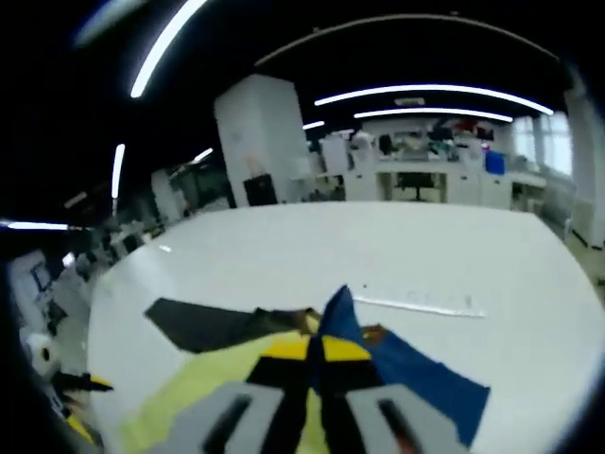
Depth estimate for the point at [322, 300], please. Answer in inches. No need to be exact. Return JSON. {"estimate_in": 14}
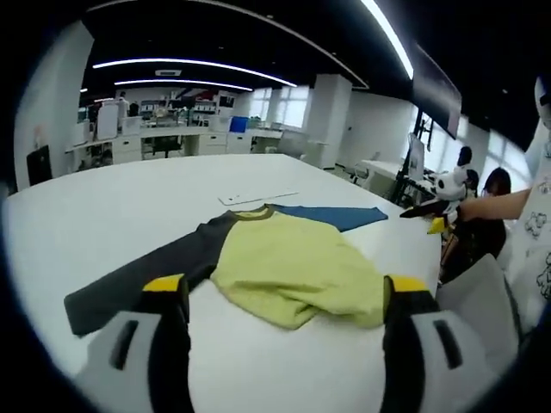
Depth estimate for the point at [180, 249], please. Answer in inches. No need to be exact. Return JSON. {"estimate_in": 12}
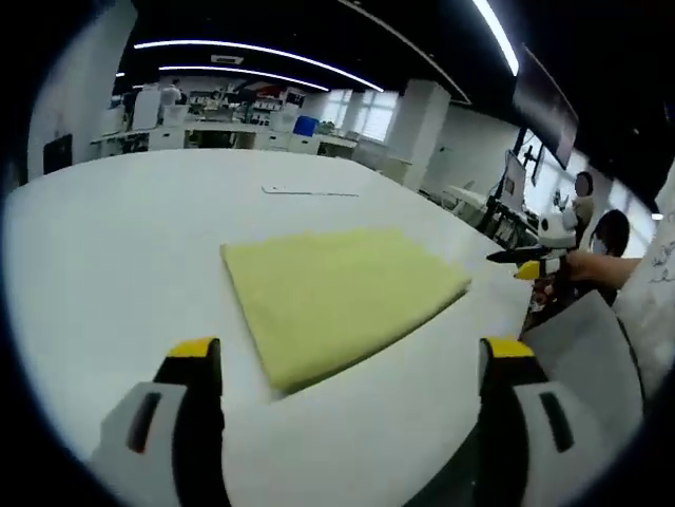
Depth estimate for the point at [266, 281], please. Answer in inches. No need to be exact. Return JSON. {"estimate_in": 10}
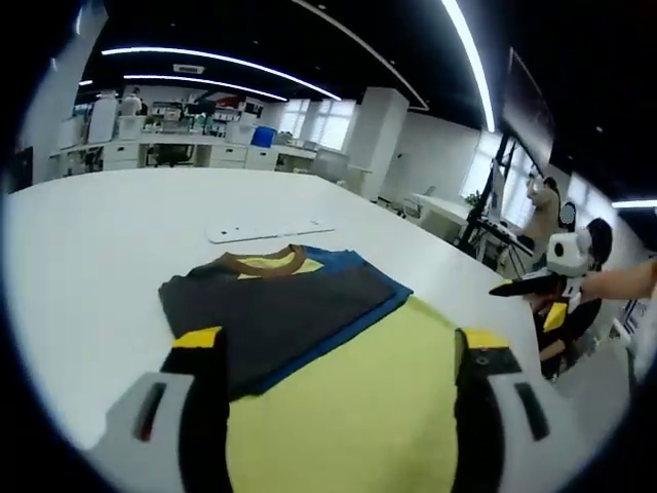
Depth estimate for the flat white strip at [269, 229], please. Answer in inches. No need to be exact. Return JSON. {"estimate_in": 17}
